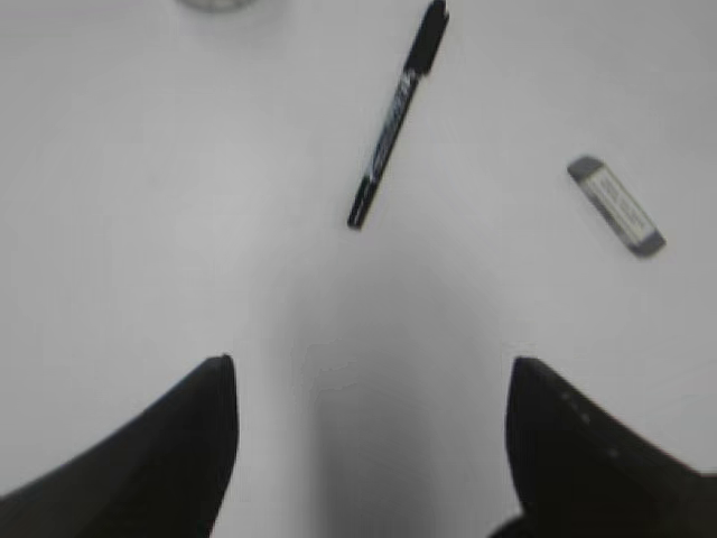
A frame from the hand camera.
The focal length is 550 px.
Give the lateral move that would center the gripper on the eraser. (in centimeters) -> 13.4 cm right
How deep is the eraser relative to the fingertips, in the gripper's pointing direction in centimeters? -> roughly 18.5 cm
